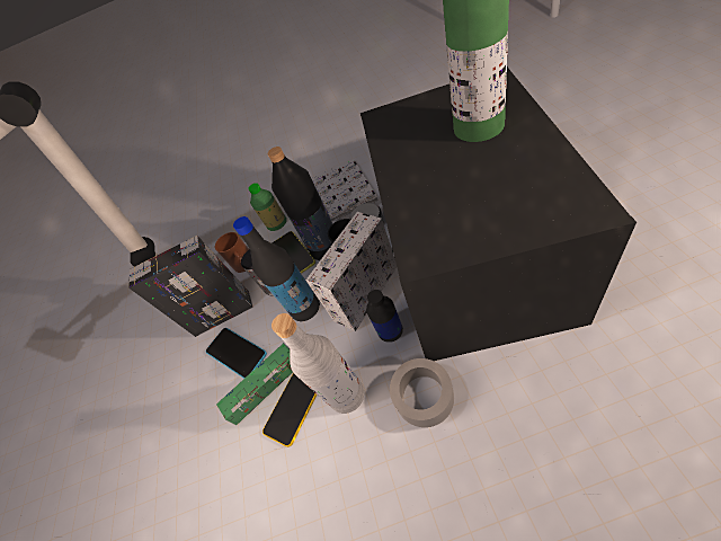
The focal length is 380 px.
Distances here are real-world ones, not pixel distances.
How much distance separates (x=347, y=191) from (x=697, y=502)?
94.2 cm

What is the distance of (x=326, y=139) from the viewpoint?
130.6 cm

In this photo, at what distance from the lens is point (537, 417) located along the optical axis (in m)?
0.638

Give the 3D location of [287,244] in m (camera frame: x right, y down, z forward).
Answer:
(-0.200, -0.073, 1.039)

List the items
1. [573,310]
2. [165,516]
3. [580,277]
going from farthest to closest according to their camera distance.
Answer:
1. [165,516]
2. [573,310]
3. [580,277]

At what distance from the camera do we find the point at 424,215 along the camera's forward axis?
592mm

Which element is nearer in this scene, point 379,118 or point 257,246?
point 257,246

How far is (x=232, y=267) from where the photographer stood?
1.024m

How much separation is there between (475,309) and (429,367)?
6.01 inches

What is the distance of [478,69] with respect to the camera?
560mm

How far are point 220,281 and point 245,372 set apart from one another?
0.210 meters

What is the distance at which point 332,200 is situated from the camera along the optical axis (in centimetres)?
109.0

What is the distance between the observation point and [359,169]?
1.138 metres

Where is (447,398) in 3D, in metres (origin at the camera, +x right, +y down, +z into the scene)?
(0.150, 0.220, 0.649)

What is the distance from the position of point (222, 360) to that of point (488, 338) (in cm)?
58.6

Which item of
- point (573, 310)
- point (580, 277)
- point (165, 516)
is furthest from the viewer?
point (165, 516)

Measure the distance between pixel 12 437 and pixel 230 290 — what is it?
64.6 centimetres

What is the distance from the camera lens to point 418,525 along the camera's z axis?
0.595 m

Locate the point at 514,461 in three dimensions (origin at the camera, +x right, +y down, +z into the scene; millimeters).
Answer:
(248, 309, 611)

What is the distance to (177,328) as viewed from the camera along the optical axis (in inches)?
38.46

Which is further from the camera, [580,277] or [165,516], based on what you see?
[165,516]

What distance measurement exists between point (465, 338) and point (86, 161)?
6.196ft
